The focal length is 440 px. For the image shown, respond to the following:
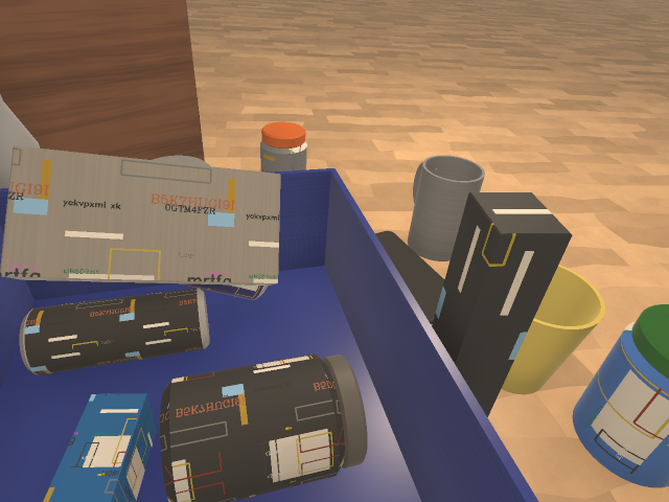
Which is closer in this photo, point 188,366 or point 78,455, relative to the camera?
point 78,455

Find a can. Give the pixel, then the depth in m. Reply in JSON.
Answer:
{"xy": [113, 331], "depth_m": 0.341}

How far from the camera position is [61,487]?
0.248 meters

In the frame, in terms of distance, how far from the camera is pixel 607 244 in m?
0.579

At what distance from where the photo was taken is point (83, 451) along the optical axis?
26.5 cm

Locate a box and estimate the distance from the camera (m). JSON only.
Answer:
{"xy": [497, 284], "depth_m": 0.232}

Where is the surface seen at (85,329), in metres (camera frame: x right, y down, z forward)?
(-0.190, 0.060, 0.336)

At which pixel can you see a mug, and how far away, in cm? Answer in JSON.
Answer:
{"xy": [441, 203], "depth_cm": 48.0}

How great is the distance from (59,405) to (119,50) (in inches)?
13.26

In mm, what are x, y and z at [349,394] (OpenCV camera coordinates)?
(9, 90, 274)

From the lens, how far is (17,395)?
0.340 m

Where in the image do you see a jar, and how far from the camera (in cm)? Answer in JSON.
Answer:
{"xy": [260, 428], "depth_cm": 25.4}

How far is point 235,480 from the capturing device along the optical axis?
250 millimetres

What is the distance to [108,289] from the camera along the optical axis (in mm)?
439

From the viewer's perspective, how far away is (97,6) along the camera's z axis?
41.3 cm

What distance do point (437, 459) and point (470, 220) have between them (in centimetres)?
14.5

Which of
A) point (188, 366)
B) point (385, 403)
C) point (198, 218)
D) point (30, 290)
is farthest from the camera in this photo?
point (30, 290)

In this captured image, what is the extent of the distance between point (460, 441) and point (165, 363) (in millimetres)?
252

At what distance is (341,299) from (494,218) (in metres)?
0.240

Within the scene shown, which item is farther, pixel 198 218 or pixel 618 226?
pixel 618 226

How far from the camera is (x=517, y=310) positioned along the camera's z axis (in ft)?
0.806
